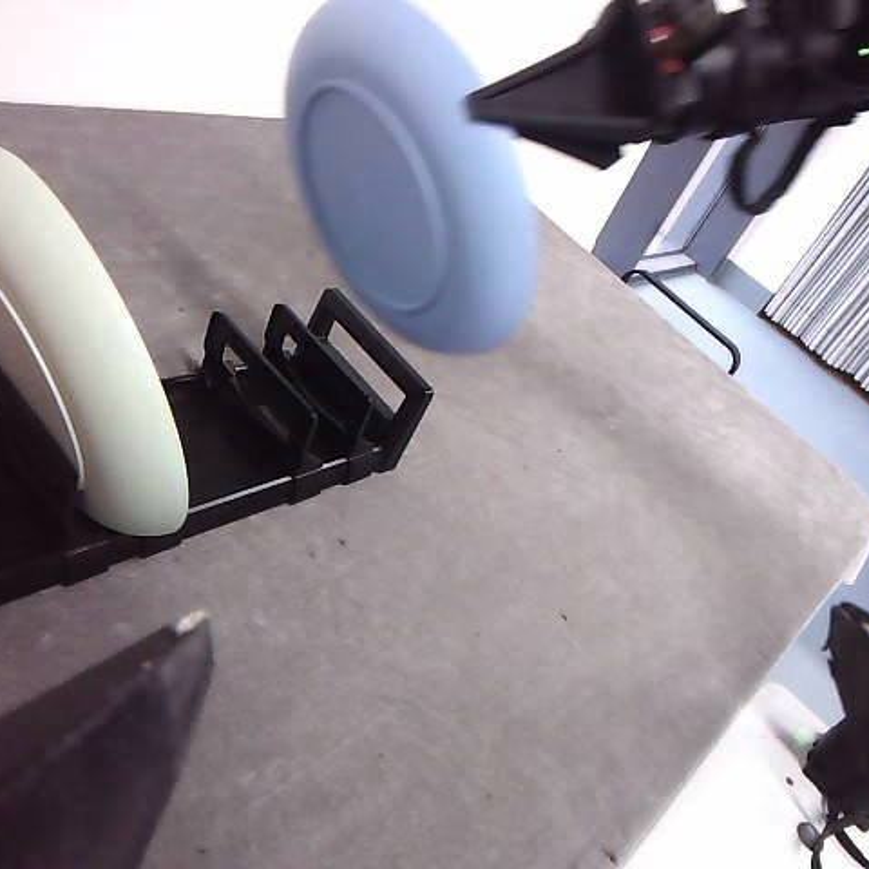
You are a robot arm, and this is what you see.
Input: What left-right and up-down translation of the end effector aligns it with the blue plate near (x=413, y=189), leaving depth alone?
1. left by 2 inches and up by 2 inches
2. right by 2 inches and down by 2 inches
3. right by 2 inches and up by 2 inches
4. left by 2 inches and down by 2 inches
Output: 1
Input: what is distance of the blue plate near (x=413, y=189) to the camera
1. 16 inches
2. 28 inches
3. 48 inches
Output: 1
